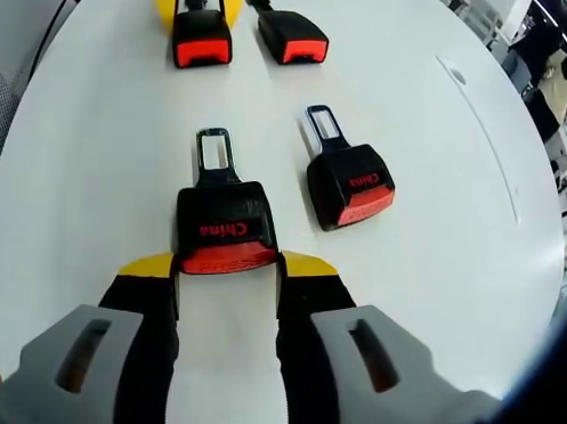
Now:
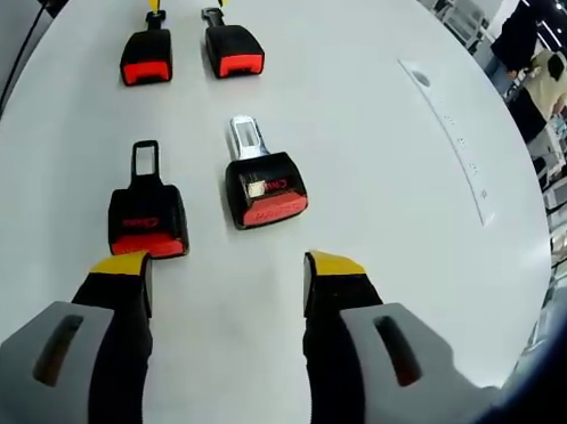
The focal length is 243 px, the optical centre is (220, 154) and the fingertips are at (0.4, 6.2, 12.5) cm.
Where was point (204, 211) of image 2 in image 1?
[288, 211]
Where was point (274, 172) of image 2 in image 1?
[364, 166]
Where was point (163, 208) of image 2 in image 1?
[249, 210]
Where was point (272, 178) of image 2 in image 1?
[364, 172]
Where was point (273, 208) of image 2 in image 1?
[366, 205]
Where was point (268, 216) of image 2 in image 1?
[361, 214]
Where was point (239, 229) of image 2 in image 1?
[325, 230]
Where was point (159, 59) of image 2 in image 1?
[218, 39]
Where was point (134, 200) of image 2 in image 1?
[209, 201]
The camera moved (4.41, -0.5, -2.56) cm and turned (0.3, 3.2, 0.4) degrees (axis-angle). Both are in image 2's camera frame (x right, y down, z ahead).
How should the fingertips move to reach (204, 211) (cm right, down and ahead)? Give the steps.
Same point in image 1: (288, 211)
Lens distortion: small
Corrected for the turn = (288, 211) rotated by (-0.3, -3.2, -0.4) degrees = (274, 211)
Parallax in x = 274 - 204 = 70 px
Pixels from centre = 274 - 220 = 54 px
Depth = (focal length * move right - pixels from centre * move ahead) / parallax = (243 * 4.41 - 54 * (-2.56)) / 70 = (1071.63 - (-138.24)) / 70 = 1209.87 / 70 = 17.3 cm
Right of the camera = (x - centre x) * depth / focal length = (204 - 220) * 17.3 / 243 = -1.1 cm
Down from the camera = (y - centre y) * depth / focal length = (211 - 154) * 17.3 / 243 = 4.1 cm
From the fingertips = (right, down, depth) - fingertips = (-1.1, 4.1, 17.3) - (0.4, 6.2, 12.5) = (-1.5, -2.1, 4.8) cm
Between the fingers? no
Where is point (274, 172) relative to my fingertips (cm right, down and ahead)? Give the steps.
Same point in image 1: (364, 166)
Lens distortion: too large to triangulate
Estimated depth: about 15.9 cm
Right of the camera = (x - centre x) * depth / focal length = (274 - 220) * 15.9 / 243 = 3.5 cm
Down from the camera = (y - centre y) * depth / focal length = (172 - 154) * 15.9 / 243 = 1.2 cm
From the fingertips = (right, down, depth) - fingertips = (3.5, 1.2, 15.9) - (0.4, 6.2, 12.5) = (3.1, -5.0, 3.4) cm
Between the fingers? no
